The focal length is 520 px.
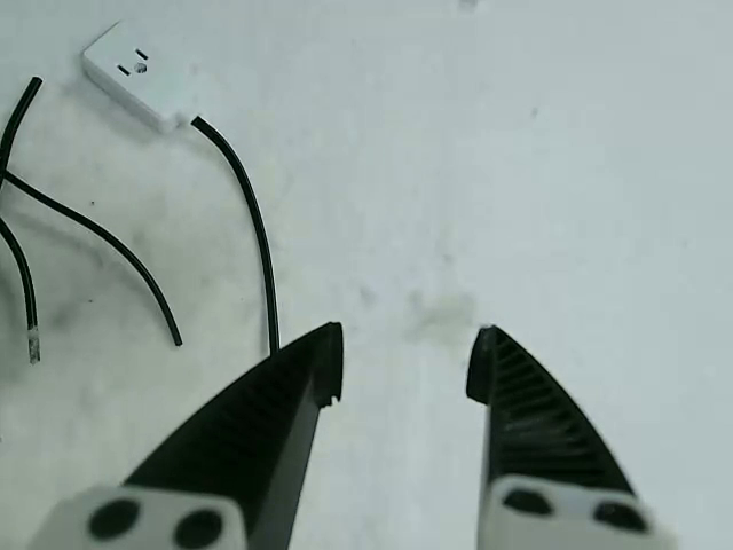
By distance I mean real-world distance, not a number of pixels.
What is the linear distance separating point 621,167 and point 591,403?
5.87 inches

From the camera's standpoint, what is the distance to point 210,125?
0.872ft

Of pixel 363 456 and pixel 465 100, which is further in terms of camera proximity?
pixel 465 100

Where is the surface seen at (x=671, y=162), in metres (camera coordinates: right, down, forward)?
(0.202, -0.069, 0.339)

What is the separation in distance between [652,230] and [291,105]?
0.755 feet

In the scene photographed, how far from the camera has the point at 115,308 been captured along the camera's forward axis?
0.242 m

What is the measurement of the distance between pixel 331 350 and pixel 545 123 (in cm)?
25.5

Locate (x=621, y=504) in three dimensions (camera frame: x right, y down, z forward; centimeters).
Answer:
(3.8, 3.4, 7.6)

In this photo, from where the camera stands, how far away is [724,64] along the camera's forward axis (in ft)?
1.231

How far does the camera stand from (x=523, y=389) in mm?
107

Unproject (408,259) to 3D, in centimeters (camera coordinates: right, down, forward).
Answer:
(2.6, -0.4, 28.1)

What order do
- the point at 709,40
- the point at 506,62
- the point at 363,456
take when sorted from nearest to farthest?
1. the point at 363,456
2. the point at 506,62
3. the point at 709,40

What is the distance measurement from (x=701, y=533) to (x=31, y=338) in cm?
34.9

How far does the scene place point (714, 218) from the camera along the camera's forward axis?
0.335 m

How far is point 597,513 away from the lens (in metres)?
0.074

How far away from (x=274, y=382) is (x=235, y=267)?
0.514 feet

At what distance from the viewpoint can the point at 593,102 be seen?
1.108ft

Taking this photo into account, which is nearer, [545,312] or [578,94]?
[545,312]

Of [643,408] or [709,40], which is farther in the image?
[709,40]

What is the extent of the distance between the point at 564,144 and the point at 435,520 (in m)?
0.229

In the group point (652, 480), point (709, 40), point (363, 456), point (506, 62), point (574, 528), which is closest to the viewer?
point (574, 528)

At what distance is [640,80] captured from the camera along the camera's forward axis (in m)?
0.352

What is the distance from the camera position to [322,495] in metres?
0.241
